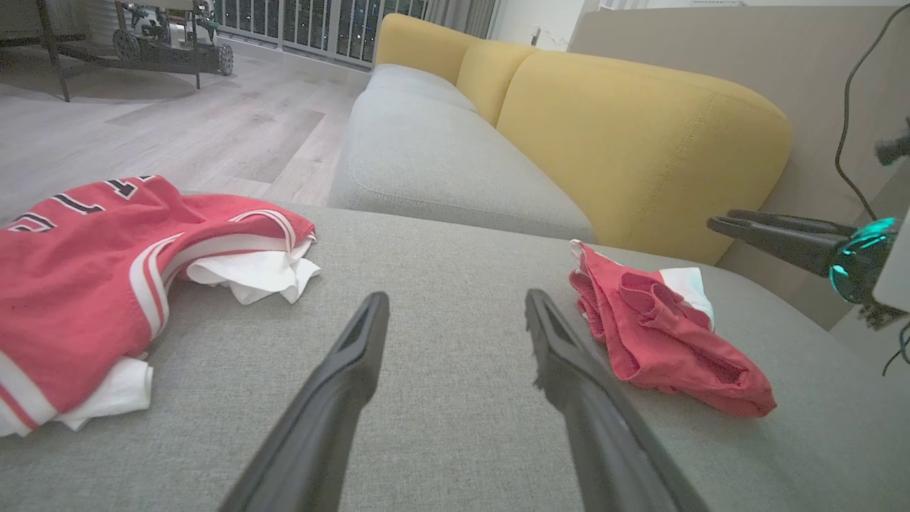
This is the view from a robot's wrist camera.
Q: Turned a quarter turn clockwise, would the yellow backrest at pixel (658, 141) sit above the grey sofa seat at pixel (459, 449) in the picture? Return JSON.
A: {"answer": "no"}
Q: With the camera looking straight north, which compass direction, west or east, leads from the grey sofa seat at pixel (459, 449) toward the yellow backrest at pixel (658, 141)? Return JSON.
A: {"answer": "east"}
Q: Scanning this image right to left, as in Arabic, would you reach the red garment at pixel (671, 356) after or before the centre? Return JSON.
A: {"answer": "before"}
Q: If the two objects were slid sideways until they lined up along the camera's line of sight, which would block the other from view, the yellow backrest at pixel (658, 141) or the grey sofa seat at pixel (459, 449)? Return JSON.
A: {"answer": "the grey sofa seat"}
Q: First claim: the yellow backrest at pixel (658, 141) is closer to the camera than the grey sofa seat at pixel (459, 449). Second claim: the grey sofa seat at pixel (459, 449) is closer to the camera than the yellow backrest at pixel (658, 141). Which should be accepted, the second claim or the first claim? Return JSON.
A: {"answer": "the second claim"}
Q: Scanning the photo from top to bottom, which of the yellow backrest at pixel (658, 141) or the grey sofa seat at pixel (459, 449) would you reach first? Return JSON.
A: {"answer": "the yellow backrest"}
